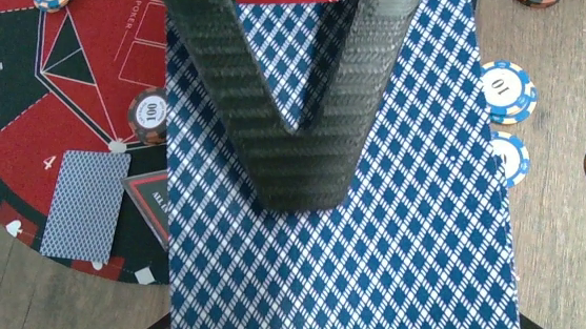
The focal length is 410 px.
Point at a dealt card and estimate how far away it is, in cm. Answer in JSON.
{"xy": [82, 218], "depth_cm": 31.8}
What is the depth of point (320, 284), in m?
0.074
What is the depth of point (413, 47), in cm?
8.2
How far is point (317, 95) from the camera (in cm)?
8.0
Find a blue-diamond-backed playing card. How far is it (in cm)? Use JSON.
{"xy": [368, 310], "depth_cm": 7.3}
